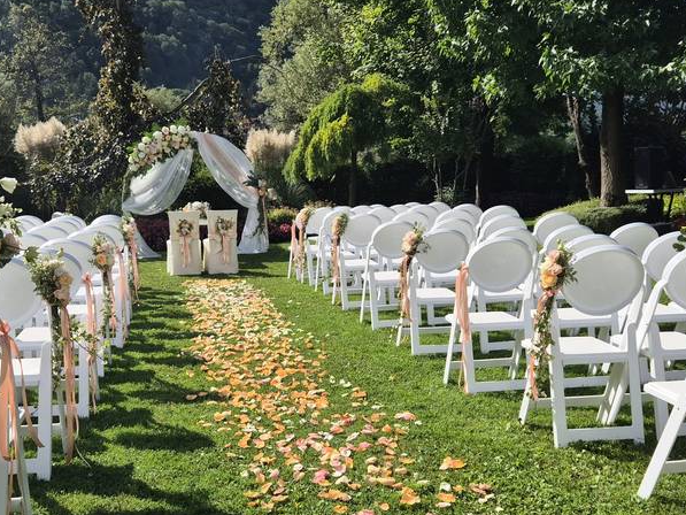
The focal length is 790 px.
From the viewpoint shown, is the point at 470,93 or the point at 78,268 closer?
the point at 78,268

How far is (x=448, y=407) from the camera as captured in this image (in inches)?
208

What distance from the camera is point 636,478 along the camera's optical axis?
3942 mm

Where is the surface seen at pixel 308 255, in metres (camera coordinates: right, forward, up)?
(-0.49, 11.69, 0.03)

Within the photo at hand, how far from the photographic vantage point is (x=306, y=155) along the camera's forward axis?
71.0 feet

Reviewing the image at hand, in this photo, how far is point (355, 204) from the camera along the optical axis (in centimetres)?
2339

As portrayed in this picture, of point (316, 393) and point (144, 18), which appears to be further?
point (144, 18)

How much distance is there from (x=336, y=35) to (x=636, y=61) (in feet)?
73.7

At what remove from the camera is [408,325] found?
7899 mm

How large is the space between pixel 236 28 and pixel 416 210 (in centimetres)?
4914

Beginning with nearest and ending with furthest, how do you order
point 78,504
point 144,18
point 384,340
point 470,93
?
point 78,504 < point 384,340 < point 470,93 < point 144,18

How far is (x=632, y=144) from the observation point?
23125 mm

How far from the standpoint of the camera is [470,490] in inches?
152

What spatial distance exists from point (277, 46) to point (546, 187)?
725 inches

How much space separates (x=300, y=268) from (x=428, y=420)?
7373mm

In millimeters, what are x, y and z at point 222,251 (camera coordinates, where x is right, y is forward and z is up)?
(-2049, 13768, 112)

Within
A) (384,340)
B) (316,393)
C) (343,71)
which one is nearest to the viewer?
(316,393)

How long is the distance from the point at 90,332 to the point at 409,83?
579 inches

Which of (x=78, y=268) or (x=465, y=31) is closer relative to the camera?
(x=78, y=268)

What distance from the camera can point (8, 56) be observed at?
50850mm

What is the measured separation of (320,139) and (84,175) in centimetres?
649

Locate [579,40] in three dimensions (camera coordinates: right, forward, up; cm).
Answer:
(359, 1170, 329)

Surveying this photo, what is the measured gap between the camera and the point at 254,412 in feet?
17.5
